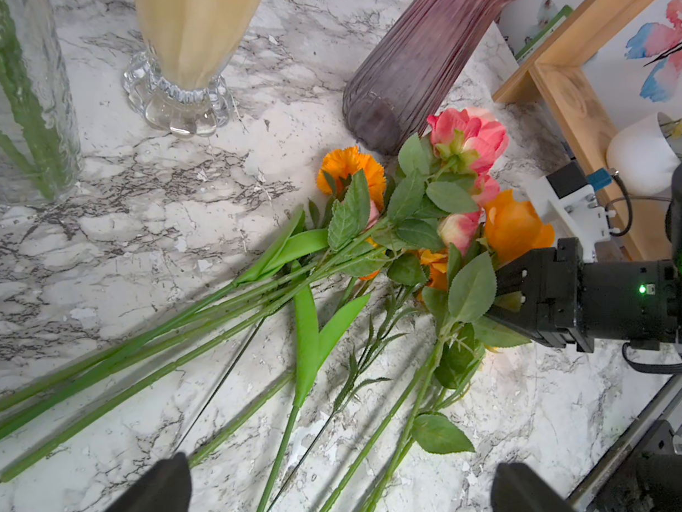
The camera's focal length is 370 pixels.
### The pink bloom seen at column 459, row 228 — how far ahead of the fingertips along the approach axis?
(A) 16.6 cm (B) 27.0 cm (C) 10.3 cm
B

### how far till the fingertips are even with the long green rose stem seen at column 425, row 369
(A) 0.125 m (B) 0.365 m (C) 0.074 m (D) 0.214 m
D

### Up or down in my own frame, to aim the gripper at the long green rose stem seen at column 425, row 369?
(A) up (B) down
B

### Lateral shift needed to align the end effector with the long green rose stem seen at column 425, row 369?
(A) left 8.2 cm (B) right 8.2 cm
B

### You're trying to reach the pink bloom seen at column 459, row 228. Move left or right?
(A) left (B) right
B

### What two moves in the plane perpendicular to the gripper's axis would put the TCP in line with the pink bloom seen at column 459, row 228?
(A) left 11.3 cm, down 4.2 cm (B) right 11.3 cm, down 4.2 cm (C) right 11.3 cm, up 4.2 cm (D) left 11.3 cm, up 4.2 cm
B

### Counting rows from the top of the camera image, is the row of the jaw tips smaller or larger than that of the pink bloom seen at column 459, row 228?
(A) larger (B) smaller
A

